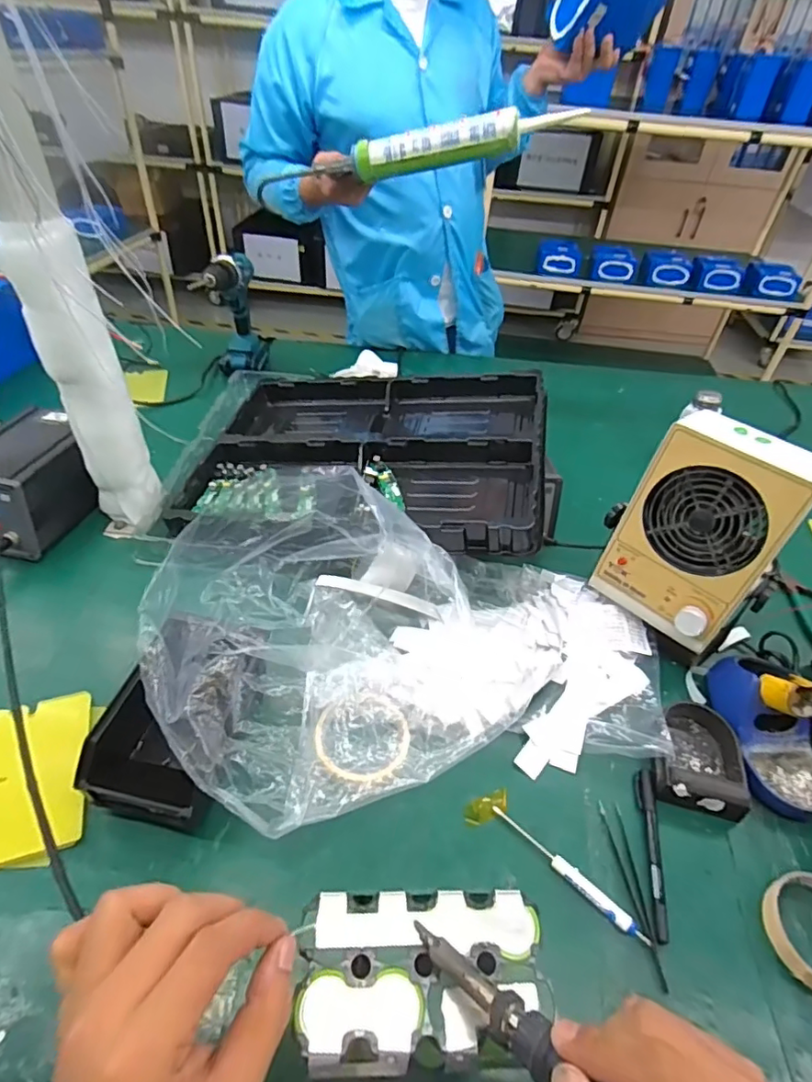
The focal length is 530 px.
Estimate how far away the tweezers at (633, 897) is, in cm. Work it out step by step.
Edges: (608, 809), (666, 994)
Real size across the view ≈ 16.6 cm
Size in pixels = √((666 - 608)² + (994 - 809)²) = 194 px
Depth = focal length × real size / size in pixels = 530 × 16.6 / 194 = 45.4 cm
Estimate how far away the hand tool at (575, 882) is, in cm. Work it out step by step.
Edges: (495, 805), (650, 946)
Real size across the view ≈ 17.9 cm
Size in pixels = √((650 - 495)² + (946 - 805)²) = 210 px
Depth = focal length × real size / size in pixels = 530 × 17.9 / 210 = 45.2 cm
